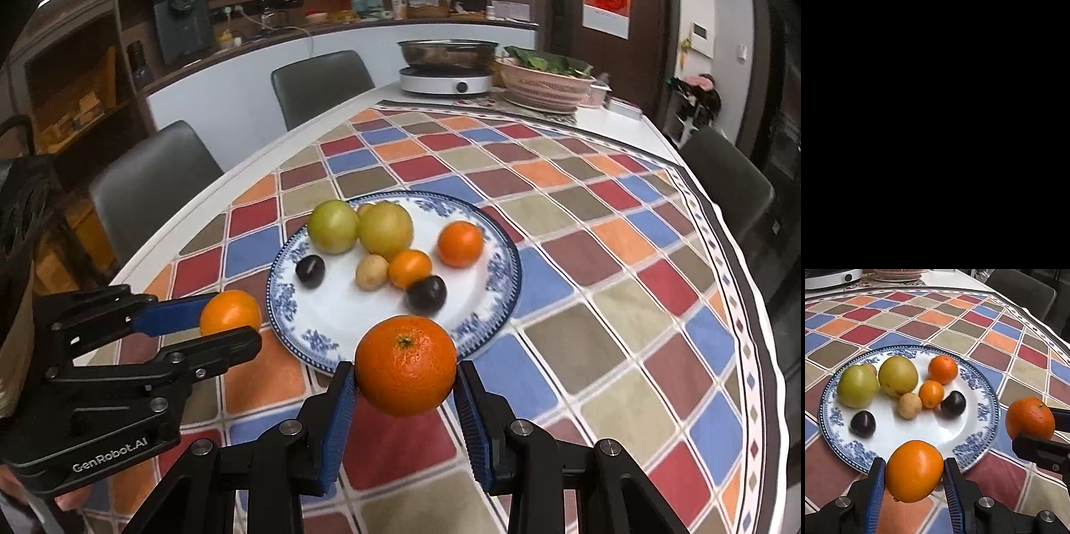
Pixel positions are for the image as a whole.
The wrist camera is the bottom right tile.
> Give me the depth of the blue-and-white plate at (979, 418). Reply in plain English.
The distance from the camera to the blue-and-white plate at (979, 418) is 23.7 cm.
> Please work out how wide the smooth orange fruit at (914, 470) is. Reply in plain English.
Width-wise, the smooth orange fruit at (914, 470) comes in at 3.6 cm.
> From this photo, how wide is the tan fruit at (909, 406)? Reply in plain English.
The tan fruit at (909, 406) is roughly 2.7 cm across.
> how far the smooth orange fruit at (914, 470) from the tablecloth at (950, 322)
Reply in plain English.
In the real scene, the smooth orange fruit at (914, 470) and the tablecloth at (950, 322) are separated by 40.1 cm, point to point.
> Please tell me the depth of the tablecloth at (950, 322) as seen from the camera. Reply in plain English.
Measured from the camera, the tablecloth at (950, 322) is 42.7 cm away.
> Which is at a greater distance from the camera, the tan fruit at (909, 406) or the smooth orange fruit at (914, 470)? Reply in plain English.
Of the tan fruit at (909, 406) and the smooth orange fruit at (914, 470), the one farther from the camera is the tan fruit.
